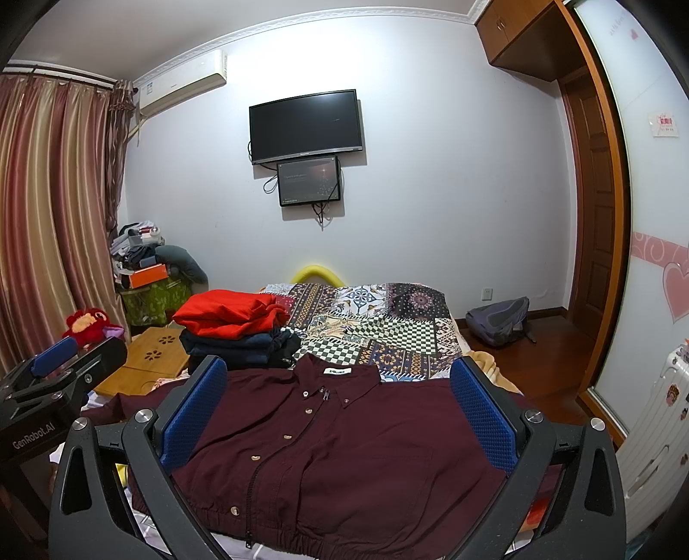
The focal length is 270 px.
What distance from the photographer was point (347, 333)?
755 millimetres

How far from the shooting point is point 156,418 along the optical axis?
64mm

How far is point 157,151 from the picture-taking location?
163.5 centimetres

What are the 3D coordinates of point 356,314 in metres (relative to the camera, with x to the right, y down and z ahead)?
(0.072, 0.102, 0.928)

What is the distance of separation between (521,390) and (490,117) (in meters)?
1.769

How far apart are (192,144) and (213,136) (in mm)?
198

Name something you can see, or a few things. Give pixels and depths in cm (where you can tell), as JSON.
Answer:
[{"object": "wooden door", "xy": [596, 206]}, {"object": "grey backpack", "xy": [501, 321], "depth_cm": 145.4}]

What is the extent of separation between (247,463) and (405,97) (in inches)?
77.05

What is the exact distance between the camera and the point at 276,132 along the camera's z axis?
1.492m

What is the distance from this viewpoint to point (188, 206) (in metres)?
1.747

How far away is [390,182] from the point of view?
1.596m

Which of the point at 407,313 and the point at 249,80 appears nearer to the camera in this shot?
the point at 407,313

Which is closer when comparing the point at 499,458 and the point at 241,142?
the point at 499,458

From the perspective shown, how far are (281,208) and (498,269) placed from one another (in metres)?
1.602

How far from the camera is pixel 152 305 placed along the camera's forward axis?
1501mm

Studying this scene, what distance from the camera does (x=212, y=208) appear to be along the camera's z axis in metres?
1.742

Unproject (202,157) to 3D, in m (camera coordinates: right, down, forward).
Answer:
(-0.997, -0.947, 1.636)

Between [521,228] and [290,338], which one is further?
[521,228]
